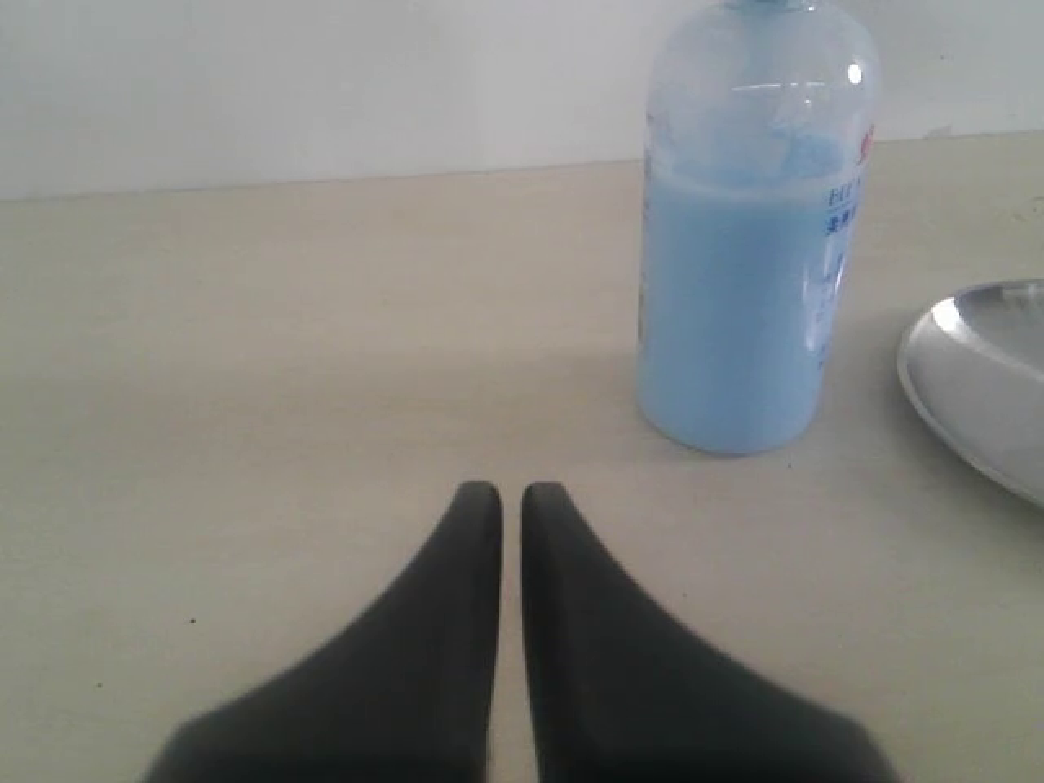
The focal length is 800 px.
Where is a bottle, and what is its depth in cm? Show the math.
Position in the image: (749, 245)
Endpoints: (643, 214), (851, 235)
Size in pixels = √((851 - 643)² + (235 - 214)²) = 209 px
Actual size ≈ 7.9 cm
Distance = focal length · actual size / size in pixels = 800 · 7.9 / 209 = 30.2 cm
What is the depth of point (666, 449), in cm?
37.5
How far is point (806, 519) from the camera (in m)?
0.333
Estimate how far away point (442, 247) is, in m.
0.564
